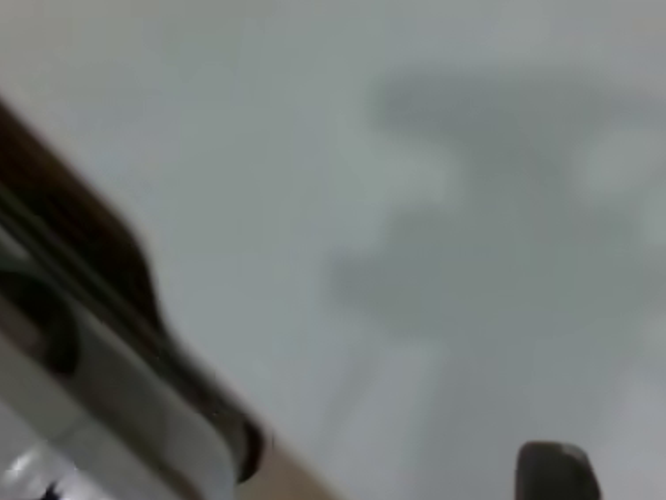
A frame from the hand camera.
1. Give me the depth of the spot at pixel column 232, row 495. I need it in mm. A rough figure will do.
In camera coordinates, the spot at pixel column 232, row 495 has a depth of 907 mm.
2. Can you measure the spot at pixel column 52, row 484 to the spot at pixel column 232, row 495 in mm? A rough figure will do.
The distance of the spot at pixel column 52, row 484 from the spot at pixel column 232, row 495 is about 177 mm.
3. How far off is the spot at pixel column 656, row 156 from whoever took this picture in mm? A rough figure will do.
The spot at pixel column 656, row 156 sits 474 mm from the camera.
4. How far from the camera would you say the spot at pixel column 131, row 430 is in mm? A rough figure will do.
From the viewpoint of this photo, the spot at pixel column 131, row 430 is 847 mm away.
5. Which is closer to the camera if you compare the spot at pixel column 52, row 484 and the spot at pixel column 529, row 43?
In the depth comparison of the spot at pixel column 52, row 484 and the spot at pixel column 529, row 43, the closer one is the spot at pixel column 529, row 43.
6. I want to know how far the spot at pixel column 520, row 442 is from the camera. I need it in mm. A rough figure will do.
In camera coordinates, the spot at pixel column 520, row 442 has a depth of 499 mm.
7. How far off is the spot at pixel column 532, row 474 from whoever took this picture in mm? A rough figure will do.
The camera depth at the spot at pixel column 532, row 474 is 117 mm.
